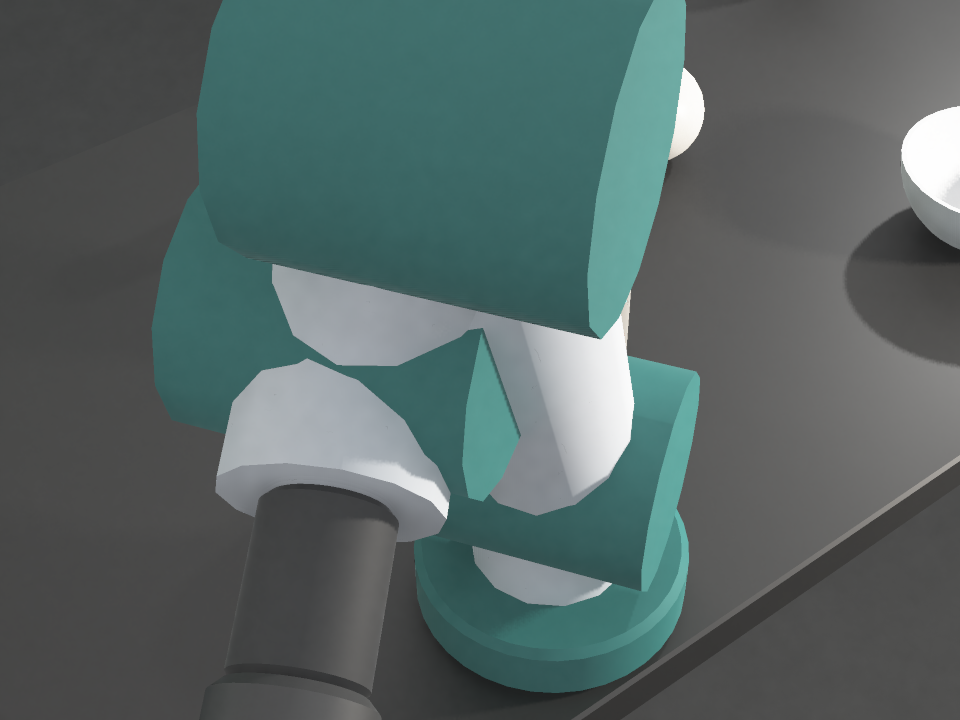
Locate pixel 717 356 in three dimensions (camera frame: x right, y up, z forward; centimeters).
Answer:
(14.0, 0.2, 91.9)

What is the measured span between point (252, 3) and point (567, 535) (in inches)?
13.10

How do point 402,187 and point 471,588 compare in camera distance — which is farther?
point 471,588

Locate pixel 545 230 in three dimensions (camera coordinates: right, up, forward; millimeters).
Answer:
(17, 34, 409)

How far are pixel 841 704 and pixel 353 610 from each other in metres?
1.187

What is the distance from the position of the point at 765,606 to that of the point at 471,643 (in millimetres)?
166

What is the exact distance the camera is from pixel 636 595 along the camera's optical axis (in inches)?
29.75

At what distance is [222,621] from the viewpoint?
791 millimetres

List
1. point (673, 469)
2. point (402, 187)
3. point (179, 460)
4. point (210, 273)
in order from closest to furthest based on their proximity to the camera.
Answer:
point (402, 187), point (210, 273), point (673, 469), point (179, 460)

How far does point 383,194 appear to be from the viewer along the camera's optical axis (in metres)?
0.420

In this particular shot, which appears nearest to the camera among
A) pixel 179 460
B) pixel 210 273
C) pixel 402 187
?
pixel 402 187

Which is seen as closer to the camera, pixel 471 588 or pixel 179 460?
pixel 471 588

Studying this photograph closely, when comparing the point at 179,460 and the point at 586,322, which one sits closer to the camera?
the point at 586,322

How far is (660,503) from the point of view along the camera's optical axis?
69.6 cm

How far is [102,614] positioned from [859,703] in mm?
1004

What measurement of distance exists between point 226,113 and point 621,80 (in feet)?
0.355

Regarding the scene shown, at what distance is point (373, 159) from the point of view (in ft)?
1.362

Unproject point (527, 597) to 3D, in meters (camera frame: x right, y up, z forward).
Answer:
(0.023, -0.114, 0.750)

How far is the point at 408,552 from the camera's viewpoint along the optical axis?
0.820 meters

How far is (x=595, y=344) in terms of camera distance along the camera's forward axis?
556 millimetres

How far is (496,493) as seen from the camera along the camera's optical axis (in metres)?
0.678

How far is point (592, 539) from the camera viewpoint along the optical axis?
685 mm

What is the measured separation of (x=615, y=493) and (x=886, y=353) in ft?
1.019
